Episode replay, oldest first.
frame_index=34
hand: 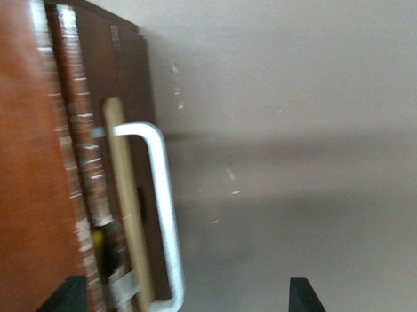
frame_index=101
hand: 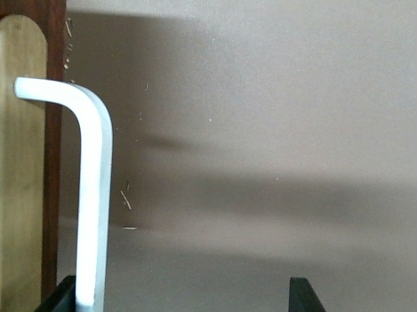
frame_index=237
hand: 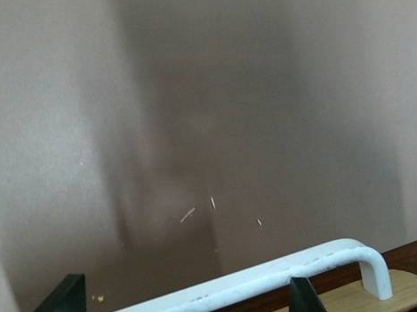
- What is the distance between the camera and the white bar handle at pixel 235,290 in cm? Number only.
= 15.6
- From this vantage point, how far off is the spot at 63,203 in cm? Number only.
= 27.1
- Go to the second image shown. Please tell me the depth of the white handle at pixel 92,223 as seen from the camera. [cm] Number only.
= 12.2
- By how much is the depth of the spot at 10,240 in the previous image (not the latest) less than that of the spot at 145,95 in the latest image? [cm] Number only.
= 13.7
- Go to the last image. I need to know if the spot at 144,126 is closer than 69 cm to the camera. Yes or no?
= yes
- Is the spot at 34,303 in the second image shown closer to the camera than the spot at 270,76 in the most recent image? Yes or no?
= yes
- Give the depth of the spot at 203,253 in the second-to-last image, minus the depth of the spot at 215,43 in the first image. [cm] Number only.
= -9.8
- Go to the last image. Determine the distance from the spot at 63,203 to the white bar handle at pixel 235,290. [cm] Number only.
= 17.3
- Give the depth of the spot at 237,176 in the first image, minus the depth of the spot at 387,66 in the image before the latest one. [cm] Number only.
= 17.4
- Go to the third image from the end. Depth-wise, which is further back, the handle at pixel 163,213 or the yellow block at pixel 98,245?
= handle
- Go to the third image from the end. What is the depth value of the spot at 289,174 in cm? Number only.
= 41.6
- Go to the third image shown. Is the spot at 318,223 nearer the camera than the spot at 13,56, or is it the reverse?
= spot at 13,56
